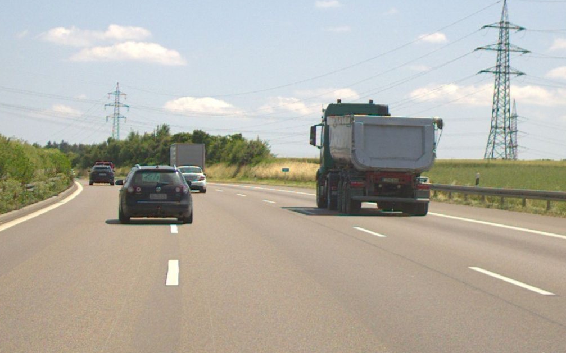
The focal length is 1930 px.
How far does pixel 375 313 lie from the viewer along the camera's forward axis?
19897 mm

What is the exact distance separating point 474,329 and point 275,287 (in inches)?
241

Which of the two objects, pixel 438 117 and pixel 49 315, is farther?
pixel 438 117

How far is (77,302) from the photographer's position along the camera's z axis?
21377 mm

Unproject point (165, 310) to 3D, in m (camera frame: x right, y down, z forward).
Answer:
(-1.24, 1.41, 20.28)

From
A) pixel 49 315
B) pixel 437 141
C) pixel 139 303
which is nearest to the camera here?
pixel 49 315

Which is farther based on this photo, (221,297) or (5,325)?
(221,297)

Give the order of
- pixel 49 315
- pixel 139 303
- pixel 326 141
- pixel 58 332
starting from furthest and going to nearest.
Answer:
1. pixel 326 141
2. pixel 139 303
3. pixel 49 315
4. pixel 58 332

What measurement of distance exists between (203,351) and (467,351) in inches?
87.3

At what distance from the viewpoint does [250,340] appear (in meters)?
17.0

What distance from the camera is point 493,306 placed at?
2106 centimetres

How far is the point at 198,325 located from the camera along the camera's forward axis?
727 inches

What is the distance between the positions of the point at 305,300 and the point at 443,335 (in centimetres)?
452

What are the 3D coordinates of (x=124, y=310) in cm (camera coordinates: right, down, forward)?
(-166, 140, 2020)

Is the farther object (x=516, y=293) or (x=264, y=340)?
(x=516, y=293)

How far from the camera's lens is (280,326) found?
728 inches

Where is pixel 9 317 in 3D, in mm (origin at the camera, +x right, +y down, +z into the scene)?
(-2733, 1399, 19173)

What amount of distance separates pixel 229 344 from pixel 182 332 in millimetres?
1122

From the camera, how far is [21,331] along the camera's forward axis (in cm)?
1763

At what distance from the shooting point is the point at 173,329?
17.9 metres

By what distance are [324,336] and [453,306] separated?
3.79 m

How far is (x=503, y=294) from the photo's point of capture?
2322 cm

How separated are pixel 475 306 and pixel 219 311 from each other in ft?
9.59
